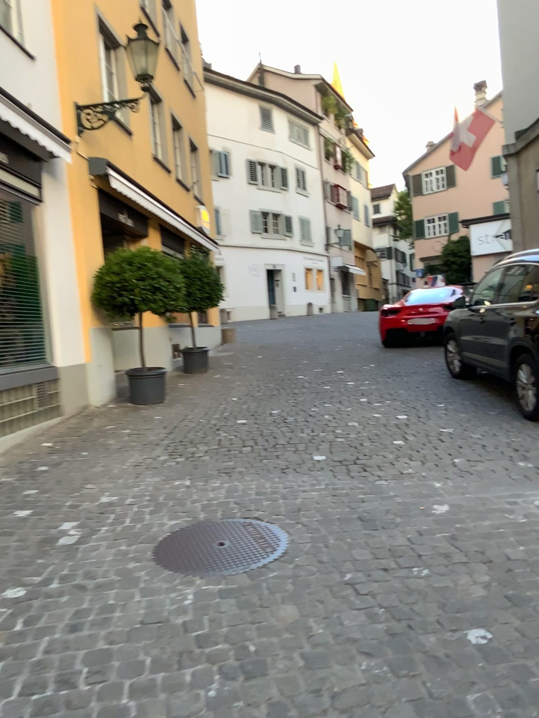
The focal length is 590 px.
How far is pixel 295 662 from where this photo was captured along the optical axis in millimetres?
2137

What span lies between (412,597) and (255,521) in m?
1.17

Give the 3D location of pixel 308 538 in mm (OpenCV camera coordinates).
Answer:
(220, 1018, 3219)

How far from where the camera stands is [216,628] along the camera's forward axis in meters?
2.38

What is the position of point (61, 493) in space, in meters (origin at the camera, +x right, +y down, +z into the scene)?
(-1.47, 1.02, 4.23)

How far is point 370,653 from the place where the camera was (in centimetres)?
217

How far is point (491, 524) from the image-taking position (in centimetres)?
333

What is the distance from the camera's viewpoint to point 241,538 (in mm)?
3256

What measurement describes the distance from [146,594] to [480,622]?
1441mm

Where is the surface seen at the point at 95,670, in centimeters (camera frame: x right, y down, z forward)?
(-63, 117, 216)

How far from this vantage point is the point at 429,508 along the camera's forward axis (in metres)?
3.60

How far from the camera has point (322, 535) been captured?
3.25 meters

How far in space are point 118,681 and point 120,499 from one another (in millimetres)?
2010

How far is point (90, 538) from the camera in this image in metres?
3.41

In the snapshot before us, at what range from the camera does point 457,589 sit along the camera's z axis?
2623 millimetres
